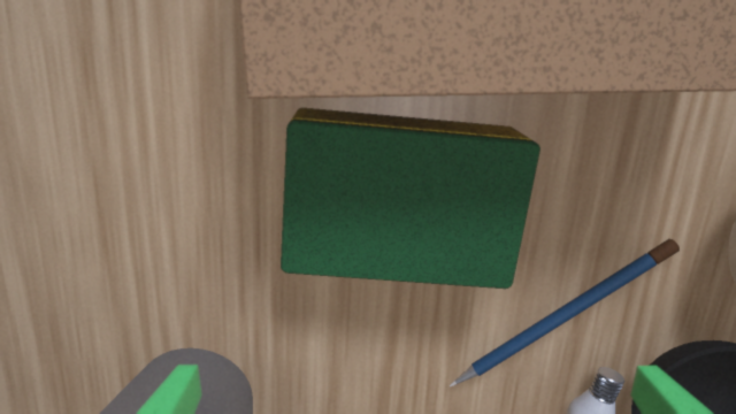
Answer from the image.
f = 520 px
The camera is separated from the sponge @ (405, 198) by 21.5 cm.
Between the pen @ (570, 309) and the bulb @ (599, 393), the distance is 5.0 cm.
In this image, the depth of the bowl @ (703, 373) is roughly 28.9 cm.
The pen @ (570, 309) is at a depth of 27.0 cm.
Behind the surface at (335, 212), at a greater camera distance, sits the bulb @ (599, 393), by 6.1 cm.
